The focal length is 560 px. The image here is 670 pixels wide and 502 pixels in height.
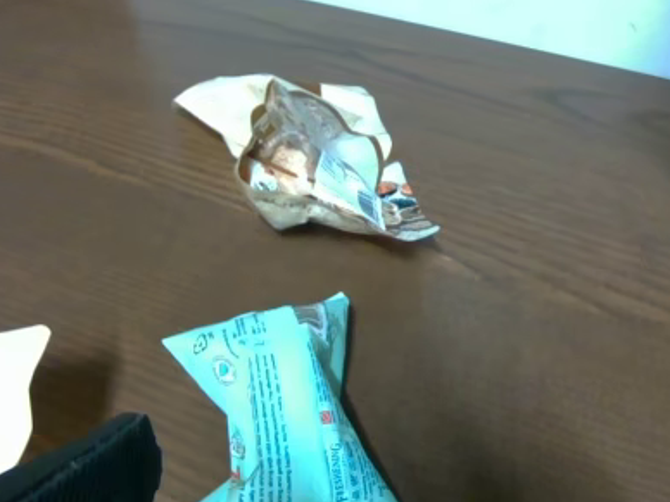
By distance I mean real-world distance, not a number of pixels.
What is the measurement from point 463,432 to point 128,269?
0.200 m

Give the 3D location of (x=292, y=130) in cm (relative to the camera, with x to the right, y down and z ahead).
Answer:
(-2.4, -7.1, 33.8)

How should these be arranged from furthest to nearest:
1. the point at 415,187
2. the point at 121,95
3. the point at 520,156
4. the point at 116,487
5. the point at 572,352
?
the point at 121,95
the point at 520,156
the point at 415,187
the point at 572,352
the point at 116,487

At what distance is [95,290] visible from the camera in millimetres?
317

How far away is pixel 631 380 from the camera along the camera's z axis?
0.267 meters

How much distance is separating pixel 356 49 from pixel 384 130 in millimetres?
153

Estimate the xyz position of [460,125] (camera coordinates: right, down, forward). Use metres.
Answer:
(0.102, -0.102, 0.445)

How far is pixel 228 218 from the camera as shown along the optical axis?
360 mm

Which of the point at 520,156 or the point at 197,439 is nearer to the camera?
the point at 197,439

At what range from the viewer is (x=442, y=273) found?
323 millimetres

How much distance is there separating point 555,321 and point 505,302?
0.096 feet

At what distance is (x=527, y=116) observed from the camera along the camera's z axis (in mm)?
459

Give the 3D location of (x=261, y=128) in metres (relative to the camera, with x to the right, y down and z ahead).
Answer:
(-0.041, -0.071, 0.336)

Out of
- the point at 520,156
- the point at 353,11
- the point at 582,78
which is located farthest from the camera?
the point at 353,11

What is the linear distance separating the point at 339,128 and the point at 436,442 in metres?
0.236

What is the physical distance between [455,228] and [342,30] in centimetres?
31.5

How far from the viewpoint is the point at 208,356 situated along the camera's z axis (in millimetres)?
243

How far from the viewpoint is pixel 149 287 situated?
318 mm

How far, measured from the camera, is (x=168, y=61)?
1.687 feet

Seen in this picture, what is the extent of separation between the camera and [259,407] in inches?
8.56

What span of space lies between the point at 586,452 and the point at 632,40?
45.2cm

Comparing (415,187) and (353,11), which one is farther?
(353,11)

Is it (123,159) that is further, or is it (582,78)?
(582,78)
